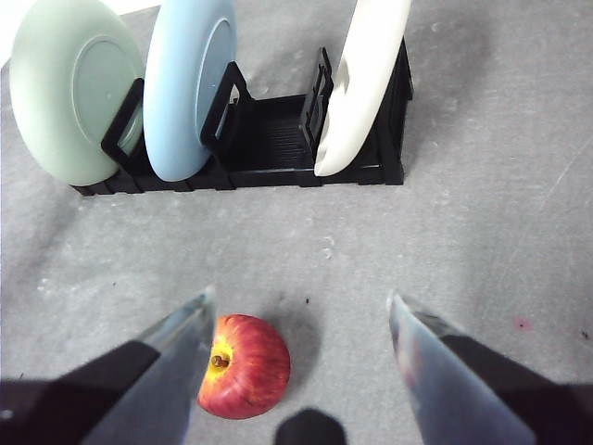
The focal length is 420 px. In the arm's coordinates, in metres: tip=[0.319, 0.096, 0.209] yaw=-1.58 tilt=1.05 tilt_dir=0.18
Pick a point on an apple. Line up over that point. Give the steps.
Apple: pixel (243, 366)
Going straight down, the gripper lands at: (389, 428)
Gap right in the picture ≈ -0.081 m
Gap up in the picture ≈ 0.028 m
Picture right, in the arm's axes = (cos(yaw), sin(yaw)) = (cos(-1.58), sin(-1.58)) = (-0.009, -1.000)
Picture up, in the arm's axes = (-sin(yaw), cos(yaw)) = (1.000, -0.009)
Move = gap right · picture right + gap up · picture up = -0.081 · (-0.009, -1.000) + 0.028 · (1.000, -0.009) = (0.029, 0.081) m
Goal = tip + move = (0.319, 0.096) + (0.029, 0.081) = (0.348, 0.177) m
Length of the move = √(0.029² + 0.081²) = 0.086 m
Lined up to begin with (within 0.02 m)? 0.086 ≥ 0.02, so no
